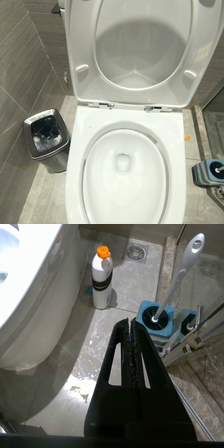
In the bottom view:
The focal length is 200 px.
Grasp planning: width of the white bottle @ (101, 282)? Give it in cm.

Close to 6.0 cm.

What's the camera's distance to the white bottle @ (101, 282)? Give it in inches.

Maybe 22.9 in.

